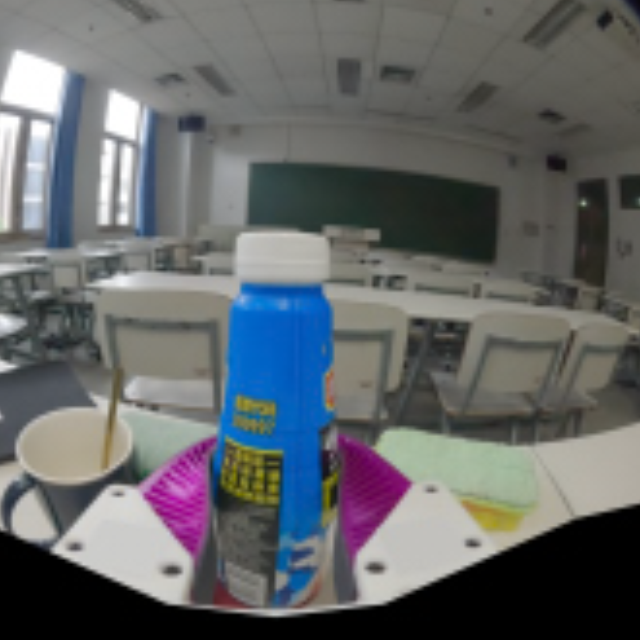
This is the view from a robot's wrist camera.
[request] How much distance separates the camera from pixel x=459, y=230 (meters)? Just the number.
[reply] 5.339
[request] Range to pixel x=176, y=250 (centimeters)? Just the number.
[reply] 342.9
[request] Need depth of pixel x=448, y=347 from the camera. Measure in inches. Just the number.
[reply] 57.0
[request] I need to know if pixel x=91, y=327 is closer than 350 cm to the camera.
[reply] Yes.
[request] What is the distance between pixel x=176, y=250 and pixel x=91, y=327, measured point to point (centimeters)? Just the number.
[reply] 141.7
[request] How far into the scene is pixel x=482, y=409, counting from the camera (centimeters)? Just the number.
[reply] 109.7
